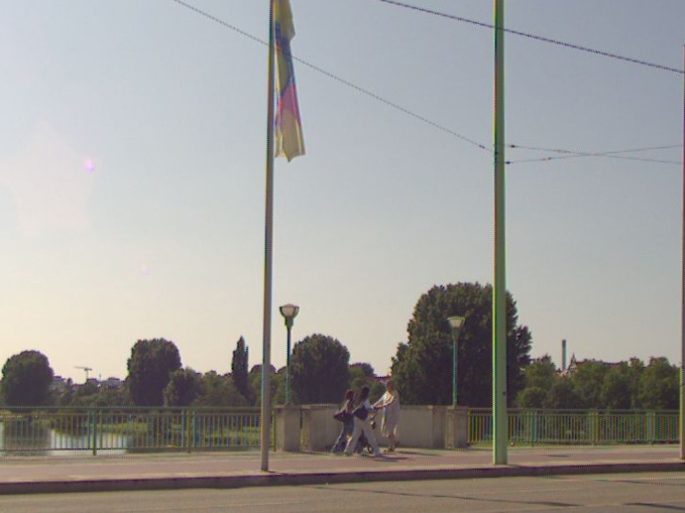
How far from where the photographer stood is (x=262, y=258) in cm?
1923

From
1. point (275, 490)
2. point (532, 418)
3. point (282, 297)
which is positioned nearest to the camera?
point (275, 490)

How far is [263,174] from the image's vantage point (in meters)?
19.5

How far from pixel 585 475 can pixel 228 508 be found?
29.5 feet

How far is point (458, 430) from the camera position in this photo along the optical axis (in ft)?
90.1

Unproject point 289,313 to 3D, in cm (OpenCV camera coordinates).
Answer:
(-139, 139, 2508)

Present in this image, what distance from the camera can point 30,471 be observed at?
51.5 ft

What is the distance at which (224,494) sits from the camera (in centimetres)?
1405

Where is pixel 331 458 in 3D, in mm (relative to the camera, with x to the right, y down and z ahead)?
(-237, 3903, 19909)

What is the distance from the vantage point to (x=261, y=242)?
19.3 meters

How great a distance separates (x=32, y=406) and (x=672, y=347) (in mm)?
15604

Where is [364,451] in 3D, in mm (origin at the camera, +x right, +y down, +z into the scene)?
(475, 4120, 21891)

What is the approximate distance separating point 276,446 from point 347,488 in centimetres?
721

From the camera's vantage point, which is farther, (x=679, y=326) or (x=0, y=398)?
(x=679, y=326)

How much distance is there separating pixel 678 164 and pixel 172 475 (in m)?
15.7

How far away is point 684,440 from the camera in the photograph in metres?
29.4

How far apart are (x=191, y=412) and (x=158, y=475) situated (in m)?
6.24

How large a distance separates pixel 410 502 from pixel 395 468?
22.6 ft

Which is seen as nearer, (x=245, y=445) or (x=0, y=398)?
(x=0, y=398)

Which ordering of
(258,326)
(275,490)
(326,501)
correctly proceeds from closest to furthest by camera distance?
(326,501) → (275,490) → (258,326)

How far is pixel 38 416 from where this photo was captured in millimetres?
20975

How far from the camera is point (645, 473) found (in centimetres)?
1953

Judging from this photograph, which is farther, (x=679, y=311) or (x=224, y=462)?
(x=679, y=311)
